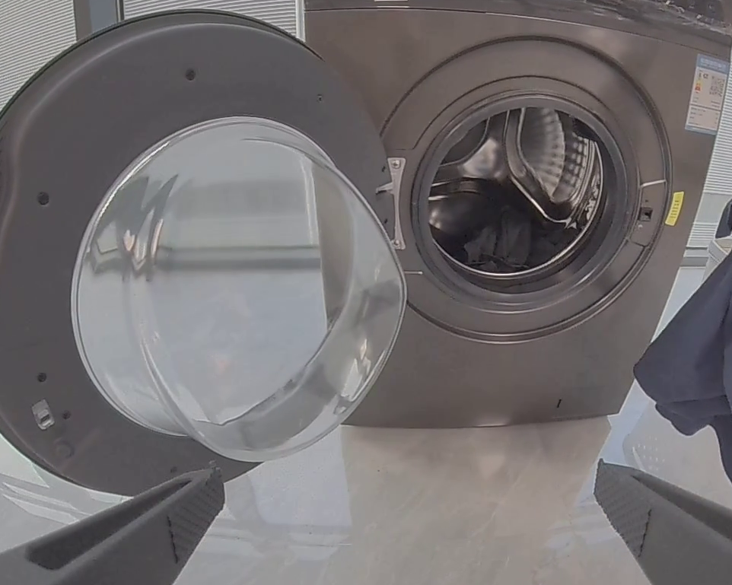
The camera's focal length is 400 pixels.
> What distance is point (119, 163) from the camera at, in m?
0.233
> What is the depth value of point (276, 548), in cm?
57.3
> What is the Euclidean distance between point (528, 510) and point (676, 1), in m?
0.803
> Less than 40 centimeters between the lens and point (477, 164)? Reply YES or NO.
NO
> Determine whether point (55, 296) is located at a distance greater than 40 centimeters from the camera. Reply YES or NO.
NO
